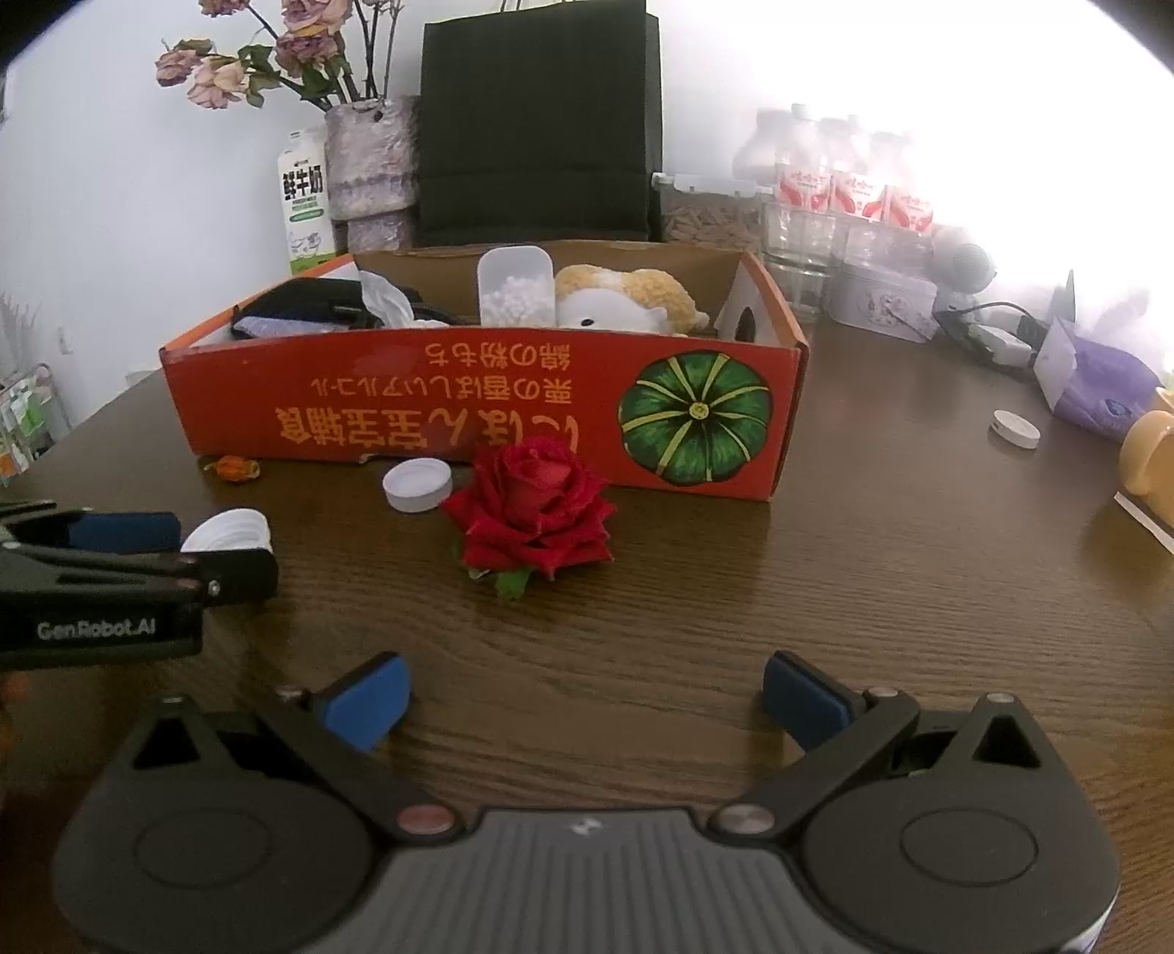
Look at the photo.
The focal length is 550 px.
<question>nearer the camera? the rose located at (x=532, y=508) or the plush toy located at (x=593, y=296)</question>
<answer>The rose</answer>
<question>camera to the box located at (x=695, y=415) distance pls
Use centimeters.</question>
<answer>Approximately 20.6 cm</answer>
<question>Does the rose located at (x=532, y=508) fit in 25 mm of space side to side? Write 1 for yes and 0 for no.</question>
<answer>0</answer>
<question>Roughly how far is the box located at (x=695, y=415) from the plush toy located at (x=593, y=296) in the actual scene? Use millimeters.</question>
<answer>Approximately 141 mm</answer>
